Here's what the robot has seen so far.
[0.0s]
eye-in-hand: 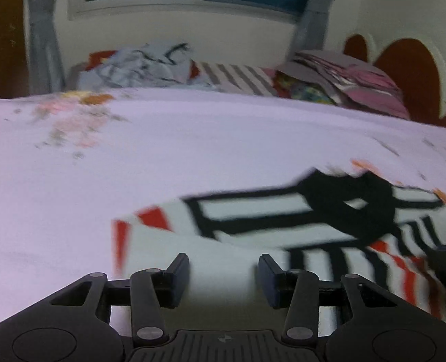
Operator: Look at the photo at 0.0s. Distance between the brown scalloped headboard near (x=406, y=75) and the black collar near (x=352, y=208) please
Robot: I'd say 149.4 cm.
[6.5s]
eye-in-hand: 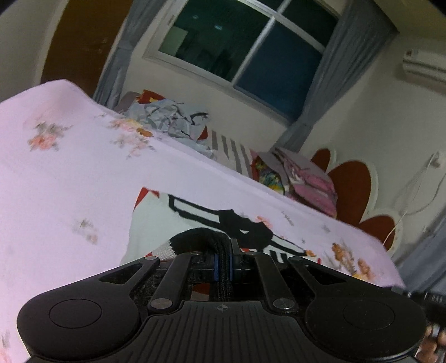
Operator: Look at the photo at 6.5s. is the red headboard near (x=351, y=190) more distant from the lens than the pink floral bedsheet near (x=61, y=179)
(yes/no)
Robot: yes
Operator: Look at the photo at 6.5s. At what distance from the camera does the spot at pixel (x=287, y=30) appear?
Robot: Roughly 150.7 cm from the viewpoint.
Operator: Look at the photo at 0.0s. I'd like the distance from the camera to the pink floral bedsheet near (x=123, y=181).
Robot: Somewhere near 24.9 cm.
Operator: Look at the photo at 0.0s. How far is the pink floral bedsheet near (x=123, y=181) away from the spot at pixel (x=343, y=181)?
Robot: 26.0 cm
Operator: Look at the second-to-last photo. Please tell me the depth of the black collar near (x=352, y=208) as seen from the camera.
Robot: I'd say 26.4 cm.
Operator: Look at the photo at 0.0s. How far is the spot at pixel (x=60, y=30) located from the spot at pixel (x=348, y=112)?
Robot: Just about 178.6 cm.
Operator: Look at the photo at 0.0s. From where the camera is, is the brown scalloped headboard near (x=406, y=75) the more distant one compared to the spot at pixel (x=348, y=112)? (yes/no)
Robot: yes
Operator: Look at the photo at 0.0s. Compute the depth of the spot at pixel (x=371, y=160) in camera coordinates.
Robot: It's roughly 36.7 cm from the lens.
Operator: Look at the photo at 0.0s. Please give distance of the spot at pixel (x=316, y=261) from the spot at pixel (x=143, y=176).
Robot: The distance is about 18.7 cm.
